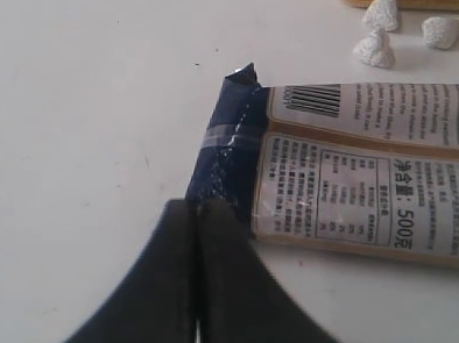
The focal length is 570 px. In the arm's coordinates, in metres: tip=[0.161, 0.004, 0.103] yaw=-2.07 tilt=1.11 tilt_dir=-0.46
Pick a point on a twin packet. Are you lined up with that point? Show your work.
Twin packet: pixel (412, 172)
Going straight down, the gripper lands: below the picture
Error right in the picture ≈ 0.076 m
Error up in the picture ≈ 0.066 m
Picture right, in the arm's axes = (cos(yaw), sin(yaw)) = (cos(-2.07), sin(-2.07)) = (-0.479, -0.878)
Picture up, in the arm's axes = (-sin(yaw), cos(yaw)) = (0.878, -0.479)
Move = error right · picture right + error up · picture up = 0.076 · (-0.479, -0.878) + 0.066 · (0.878, -0.479) = (0.022, -0.098) m
Goal = tip + move = (0.161, 0.004) + (0.022, -0.098) = (0.183, -0.094) m
Length of the move = √(0.022² + (-0.098)²) = 0.100 m
Lined up (within 0.02 m)? 0.100 ≥ 0.02, so no
